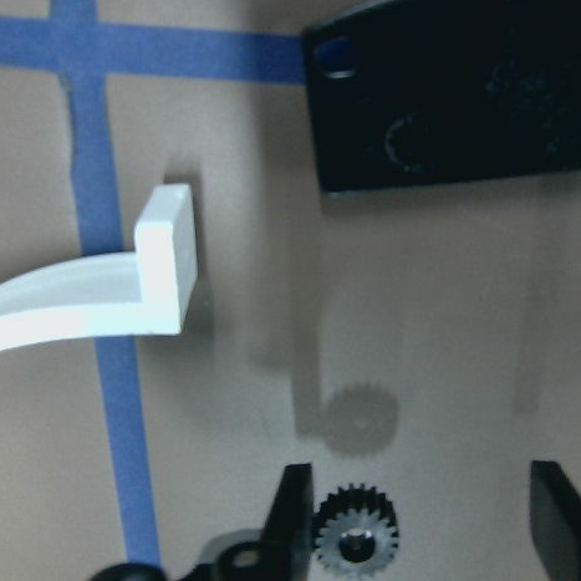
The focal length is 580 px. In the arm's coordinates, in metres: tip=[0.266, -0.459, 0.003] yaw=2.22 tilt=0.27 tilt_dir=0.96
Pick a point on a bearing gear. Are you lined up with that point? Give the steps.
Bearing gear: at (356, 541)
Where the gripper would land: (413, 461)
Error right in the image ≈ -0.019 m
Error up in the image ≈ -0.005 m
Image right, in the arm's axes = (cos(yaw), sin(yaw)) = (cos(2.22), sin(2.22)) = (-0.605, 0.797)
Image up, in the arm's axes = (-sin(yaw), cos(yaw)) = (-0.797, -0.605)
Move = error right × image right + error up × image up = -0.019 × (-0.605, 0.797) + (-0.005) × (-0.797, -0.605) = (0.015, -0.012) m
Goal = tip + move = (0.266, -0.459) + (0.015, -0.012) = (0.281, -0.471) m
Distance to move = √(0.015² + (-0.012)²) = 0.019 m
Lined up (within 0.02 m)? 0.019 < 0.02, so yes
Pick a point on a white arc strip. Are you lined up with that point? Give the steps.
White arc strip: at (97, 290)
Where the gripper would land: (413, 461)
Error right in the image ≈ -0.071 m
Error up in the image ≈ 0.067 m
Image right, in the arm's axes = (cos(yaw), sin(yaw)) = (cos(2.22), sin(2.22)) = (-0.605, 0.797)
Image up, in the arm's axes = (-sin(yaw), cos(yaw)) = (-0.797, -0.605)
Move = error right × image right + error up × image up = -0.071 × (-0.605, 0.797) + 0.067 × (-0.797, -0.605) = (-0.010, -0.097) m
Goal = tip + move = (0.266, -0.459) + (-0.010, -0.097) = (0.256, -0.556) m
Distance to move = √((-0.010)² + (-0.097)²) = 0.098 m
Lined up (within 0.02 m)? 0.098 ≥ 0.02, so no
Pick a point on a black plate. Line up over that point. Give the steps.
Black plate: at (510, 90)
Where the gripper would land: (413, 461)
Error right in the image ≈ 0.018 m
Error up in the image ≈ 0.105 m
Image right, in the arm's axes = (cos(yaw), sin(yaw)) = (cos(2.22), sin(2.22)) = (-0.605, 0.797)
Image up, in the arm's axes = (-sin(yaw), cos(yaw)) = (-0.797, -0.605)
Move = error right × image right + error up × image up = 0.018 × (-0.605, 0.797) + 0.105 × (-0.797, -0.605) = (-0.095, -0.049) m
Goal = tip + move = (0.266, -0.459) + (-0.095, -0.049) = (0.171, -0.508) m
Distance to move = √((-0.095)² + (-0.049)²) = 0.107 m
Lined up to begin with (within 0.02 m)? 0.107 ≥ 0.02, so no
